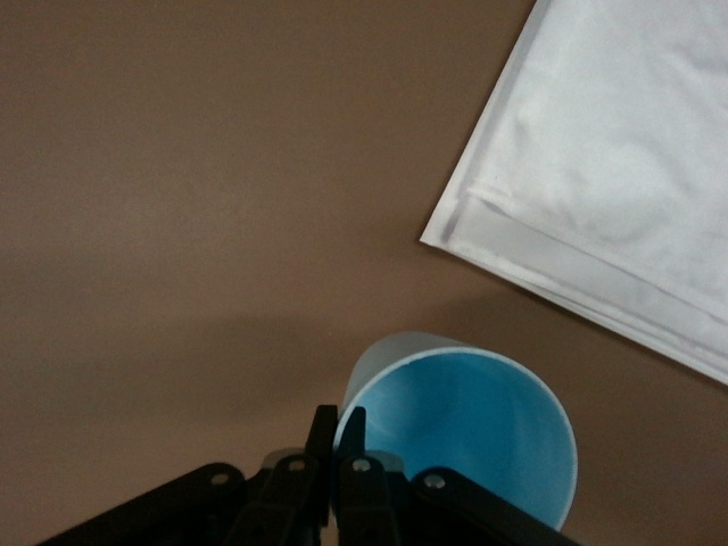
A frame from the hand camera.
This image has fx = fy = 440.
From the viewpoint of this photo, the cup @ x=478, y=422 is 7.7 inches away.
From the viewpoint of this photo, pixel x=270, y=170 is 11.5 inches away.
From the viewpoint of this photo, pixel x=125, y=217 is 11.5 inches away.
From the viewpoint of this photo, pixel x=211, y=304 is 11.9 inches away.
From the viewpoint of this photo, pixel x=334, y=345 is 12.2 inches away.
From the viewpoint of this photo, pixel x=179, y=126 is 11.3 inches away.
Comparing pixel x=289, y=217 with pixel x=404, y=367, the object at greater depth is pixel x=289, y=217.
